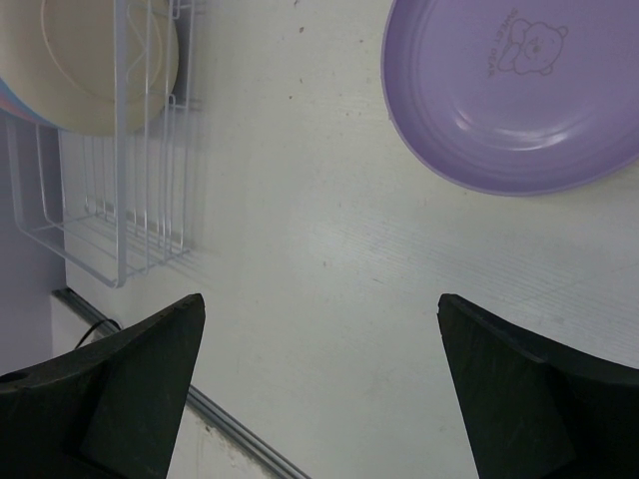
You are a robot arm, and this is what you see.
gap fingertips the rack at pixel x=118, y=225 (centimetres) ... 35.0
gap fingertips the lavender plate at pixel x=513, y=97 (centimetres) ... 21.7
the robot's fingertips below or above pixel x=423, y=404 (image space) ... above
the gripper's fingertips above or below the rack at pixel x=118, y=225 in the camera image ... below
